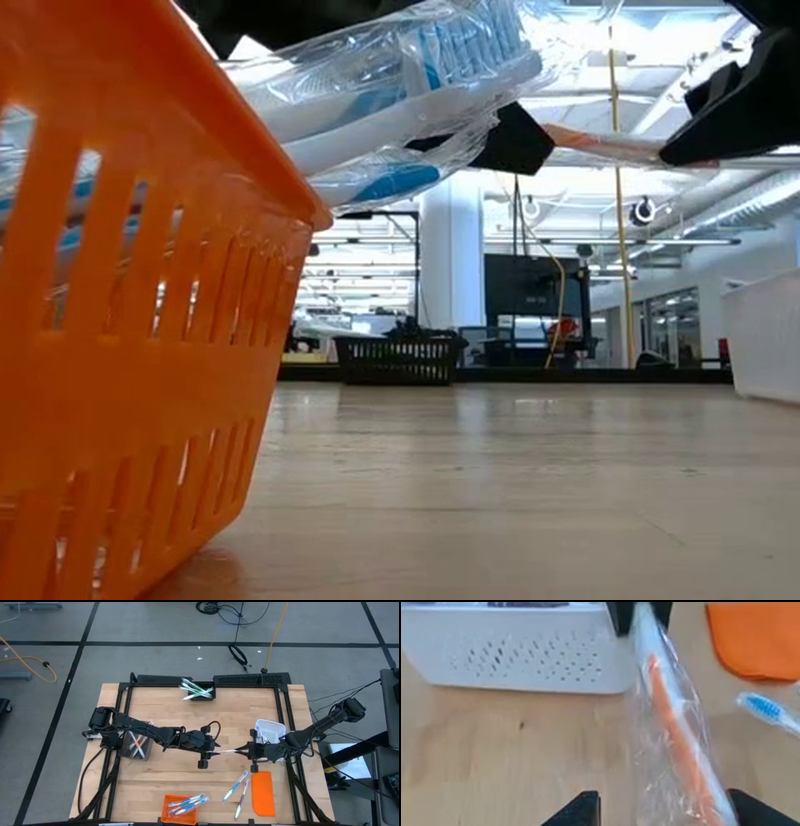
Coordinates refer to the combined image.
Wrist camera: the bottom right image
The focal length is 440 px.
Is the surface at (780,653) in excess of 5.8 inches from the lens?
yes

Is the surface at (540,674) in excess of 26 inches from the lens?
no

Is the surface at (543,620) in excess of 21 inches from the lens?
no

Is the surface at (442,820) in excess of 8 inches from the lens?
yes

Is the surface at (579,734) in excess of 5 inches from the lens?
yes

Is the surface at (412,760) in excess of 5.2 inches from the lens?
yes

